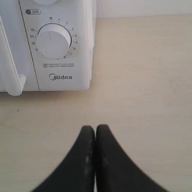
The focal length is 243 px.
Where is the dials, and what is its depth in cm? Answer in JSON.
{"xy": [53, 39], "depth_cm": 31.9}
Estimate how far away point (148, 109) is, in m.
0.37
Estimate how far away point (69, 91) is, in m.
0.42
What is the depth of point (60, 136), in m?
0.34
